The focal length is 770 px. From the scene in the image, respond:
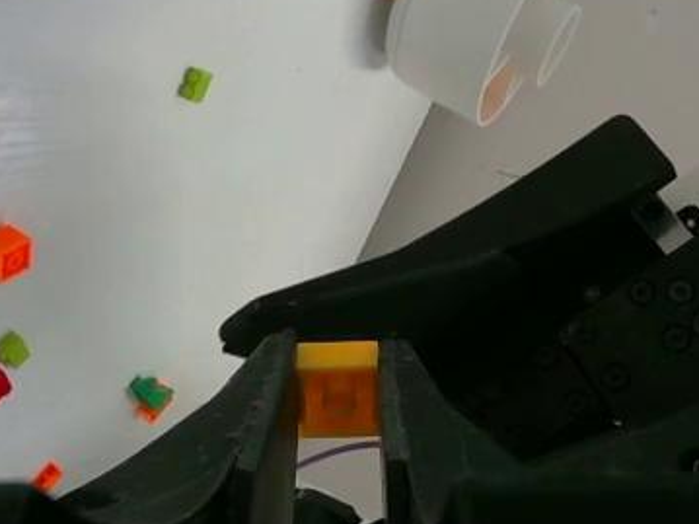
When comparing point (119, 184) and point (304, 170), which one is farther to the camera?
point (304, 170)

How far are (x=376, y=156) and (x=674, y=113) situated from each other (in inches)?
12.35

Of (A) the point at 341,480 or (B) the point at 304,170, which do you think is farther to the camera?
(A) the point at 341,480

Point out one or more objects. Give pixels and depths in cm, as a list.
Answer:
- small orange plastic brick [339,398]: 14.4 cm

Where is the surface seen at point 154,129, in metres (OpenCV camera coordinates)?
(-0.094, -0.064, 0.371)

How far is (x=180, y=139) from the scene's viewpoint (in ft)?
1.30

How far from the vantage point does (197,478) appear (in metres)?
0.08

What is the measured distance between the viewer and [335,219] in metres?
0.70

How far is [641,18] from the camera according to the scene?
0.76 m

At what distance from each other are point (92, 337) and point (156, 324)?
0.06 meters

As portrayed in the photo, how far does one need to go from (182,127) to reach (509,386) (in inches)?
9.75

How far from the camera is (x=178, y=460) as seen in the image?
0.08 m

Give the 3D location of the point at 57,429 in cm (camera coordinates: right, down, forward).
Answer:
(-16.8, 9.6, 44.2)

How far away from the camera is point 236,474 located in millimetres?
79

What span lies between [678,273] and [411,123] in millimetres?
579

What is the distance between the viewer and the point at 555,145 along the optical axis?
0.81m

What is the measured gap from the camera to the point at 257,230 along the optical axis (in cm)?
55.3

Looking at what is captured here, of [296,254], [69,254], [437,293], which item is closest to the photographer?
[437,293]
